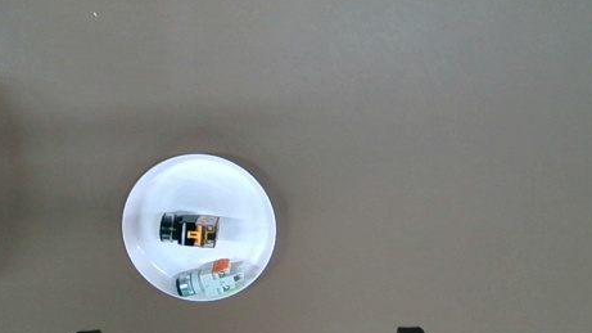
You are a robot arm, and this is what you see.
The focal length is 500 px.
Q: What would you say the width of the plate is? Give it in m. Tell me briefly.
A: The real width of the plate is roughly 0.184m.
